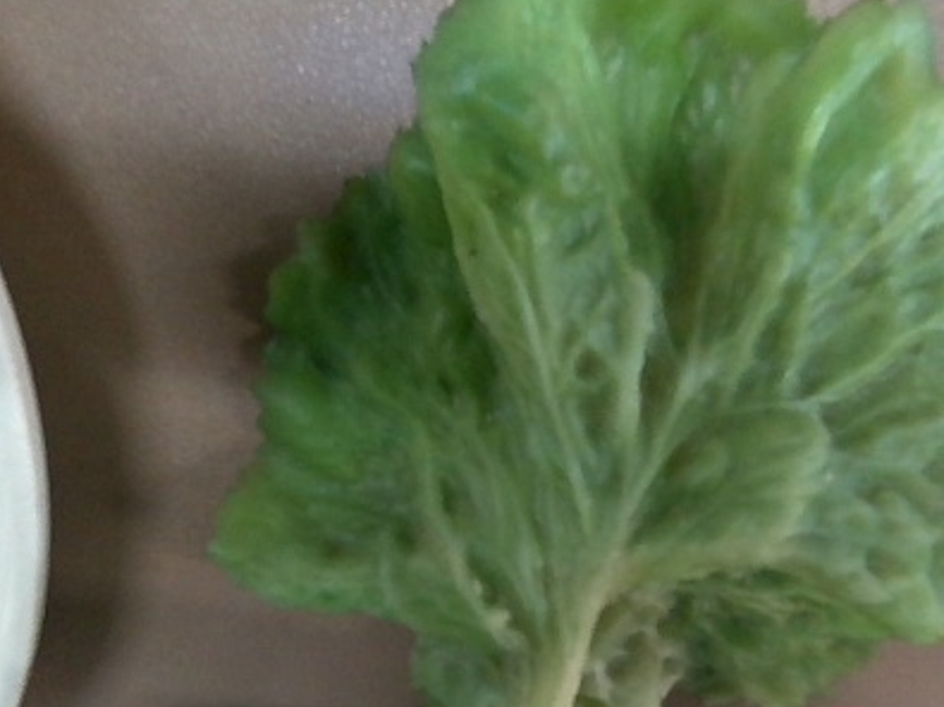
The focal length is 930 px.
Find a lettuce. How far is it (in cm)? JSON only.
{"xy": [670, 380], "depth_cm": 11.9}
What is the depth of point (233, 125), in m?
0.127
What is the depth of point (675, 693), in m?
0.160
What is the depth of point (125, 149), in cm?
12.8
